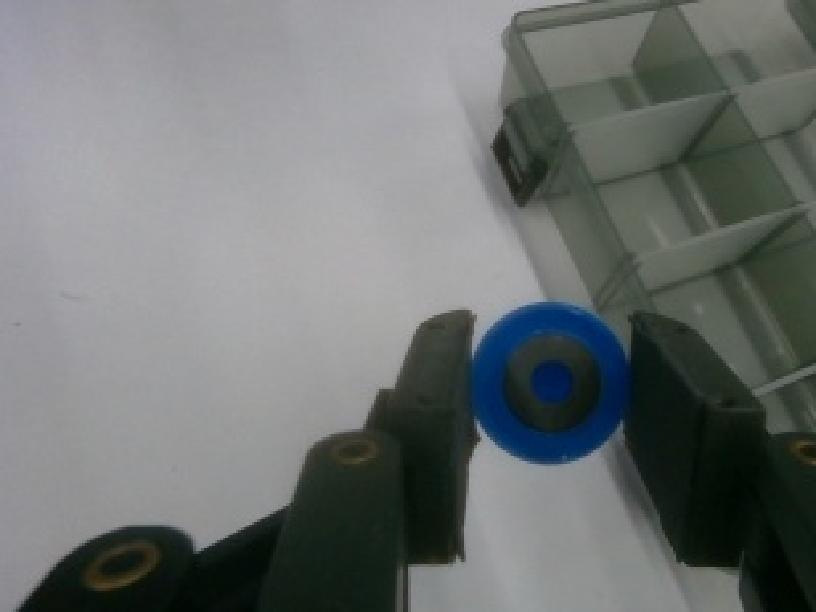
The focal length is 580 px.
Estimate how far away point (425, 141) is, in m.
0.22
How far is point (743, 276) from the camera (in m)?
0.22
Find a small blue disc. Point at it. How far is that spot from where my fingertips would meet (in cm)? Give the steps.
Where the fingertips would meet: pixel (542, 351), depth ≈ 11.2 cm
Small blue disc: pixel (549, 324), depth ≈ 9.0 cm
Ahead = object depth - fingertip depth = 9.0 - 11.2 = -2.2 cm
Right of the fingertips ≈ -0.1 cm
Down from the fingertips ≈ -0.6 cm
Distance = √(ahead² + right² + down²) = √((-2.2)² + (-0.1)² + (-0.6)²) = 2.3 cm
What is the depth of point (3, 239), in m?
0.18
